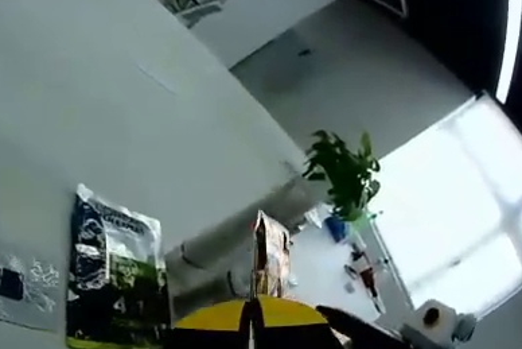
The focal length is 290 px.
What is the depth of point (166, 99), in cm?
55.0
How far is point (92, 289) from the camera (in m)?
0.207
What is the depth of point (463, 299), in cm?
159.7
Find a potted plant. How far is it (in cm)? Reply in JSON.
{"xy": [347, 170], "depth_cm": 104.8}
